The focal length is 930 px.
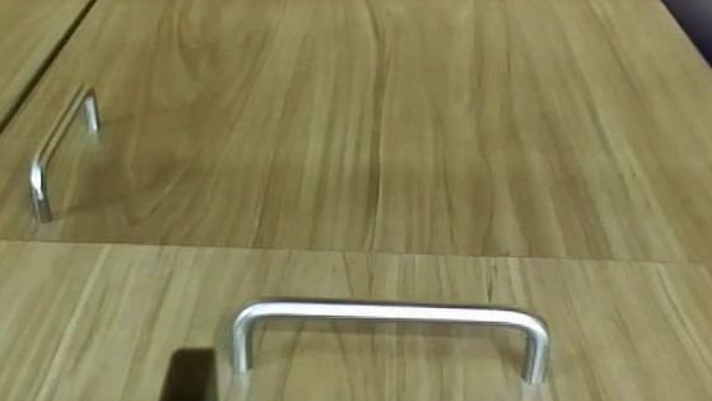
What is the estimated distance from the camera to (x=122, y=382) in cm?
31.4

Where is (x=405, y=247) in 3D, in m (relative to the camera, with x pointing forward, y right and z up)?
(0.432, 0.023, -0.022)

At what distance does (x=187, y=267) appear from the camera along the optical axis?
0.37 m

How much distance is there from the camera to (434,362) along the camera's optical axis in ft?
1.08

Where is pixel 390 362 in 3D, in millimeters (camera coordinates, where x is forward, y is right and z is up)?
(328, 12, -58)

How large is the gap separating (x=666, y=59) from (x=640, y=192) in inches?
7.29

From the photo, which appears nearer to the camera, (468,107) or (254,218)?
(254,218)

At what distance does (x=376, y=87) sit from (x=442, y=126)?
67 millimetres

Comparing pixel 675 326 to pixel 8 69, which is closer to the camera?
pixel 675 326

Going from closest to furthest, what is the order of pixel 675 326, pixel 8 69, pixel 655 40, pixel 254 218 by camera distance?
pixel 675 326 → pixel 254 218 → pixel 8 69 → pixel 655 40

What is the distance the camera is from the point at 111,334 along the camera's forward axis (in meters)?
0.34

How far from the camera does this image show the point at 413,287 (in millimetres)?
366

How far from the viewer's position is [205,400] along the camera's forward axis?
13.5cm

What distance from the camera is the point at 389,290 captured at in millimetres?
362

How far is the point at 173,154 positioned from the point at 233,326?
8.27 inches

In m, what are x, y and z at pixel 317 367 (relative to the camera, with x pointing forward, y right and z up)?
(0.324, -0.014, -0.059)

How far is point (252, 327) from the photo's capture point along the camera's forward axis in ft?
1.05

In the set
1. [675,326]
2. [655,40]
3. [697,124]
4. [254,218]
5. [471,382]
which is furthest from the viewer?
[655,40]

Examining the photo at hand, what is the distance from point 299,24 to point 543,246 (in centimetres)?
31.3

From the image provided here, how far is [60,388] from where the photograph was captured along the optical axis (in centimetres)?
31.1

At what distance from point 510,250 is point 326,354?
13.4 centimetres

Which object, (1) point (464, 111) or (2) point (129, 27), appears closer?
(1) point (464, 111)

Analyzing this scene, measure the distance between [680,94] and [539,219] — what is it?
0.18 m
